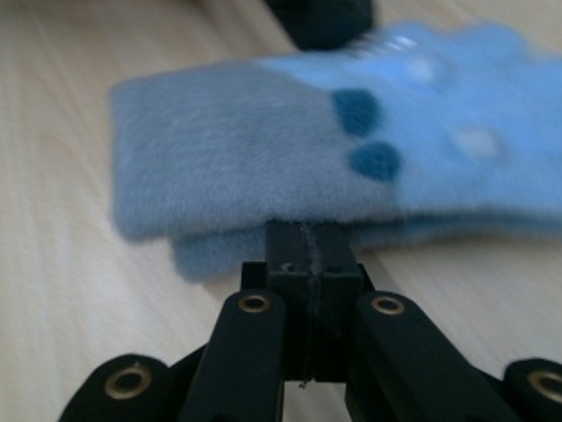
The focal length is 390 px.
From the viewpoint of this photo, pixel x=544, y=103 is 9.4 cm away.
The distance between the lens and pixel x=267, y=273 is 6.9 cm.
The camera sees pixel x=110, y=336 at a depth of 11.3 cm.
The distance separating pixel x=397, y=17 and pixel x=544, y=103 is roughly 7.7 cm.
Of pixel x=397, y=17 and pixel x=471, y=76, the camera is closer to pixel x=471, y=76.
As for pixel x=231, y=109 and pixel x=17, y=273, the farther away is pixel x=17, y=273.
